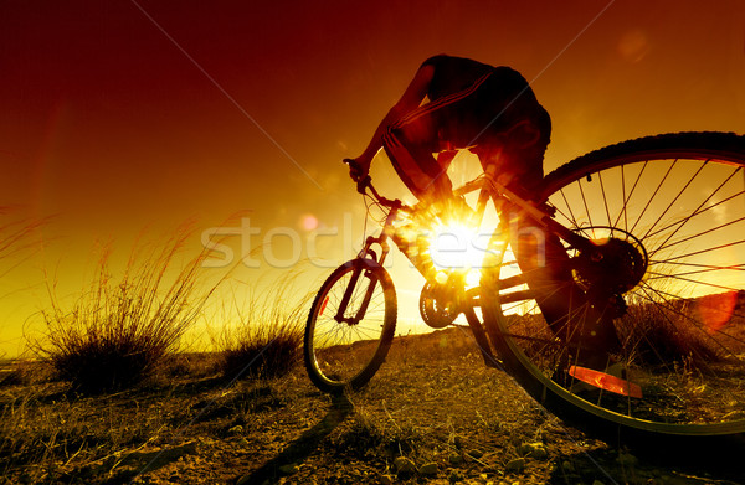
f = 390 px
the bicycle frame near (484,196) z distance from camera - 1257 millimetres
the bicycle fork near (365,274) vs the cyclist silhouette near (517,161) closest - the cyclist silhouette
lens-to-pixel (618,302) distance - 1042 millimetres
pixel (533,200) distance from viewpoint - 1139 millimetres
